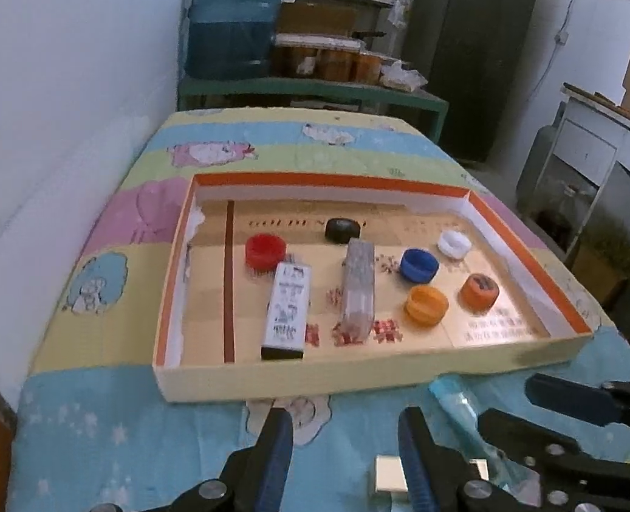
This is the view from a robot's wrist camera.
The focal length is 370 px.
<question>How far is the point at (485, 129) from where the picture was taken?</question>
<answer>213.7 centimeters</answer>
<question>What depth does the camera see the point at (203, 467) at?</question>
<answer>15.2 centimeters</answer>
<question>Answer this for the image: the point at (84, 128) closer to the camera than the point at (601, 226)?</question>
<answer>yes</answer>
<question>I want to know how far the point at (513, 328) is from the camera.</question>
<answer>26.0 centimeters</answer>
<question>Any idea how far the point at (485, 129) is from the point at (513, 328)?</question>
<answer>227.4 centimeters</answer>
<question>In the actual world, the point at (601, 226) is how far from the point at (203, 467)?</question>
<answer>155.5 centimeters</answer>
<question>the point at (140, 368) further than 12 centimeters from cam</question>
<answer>yes</answer>
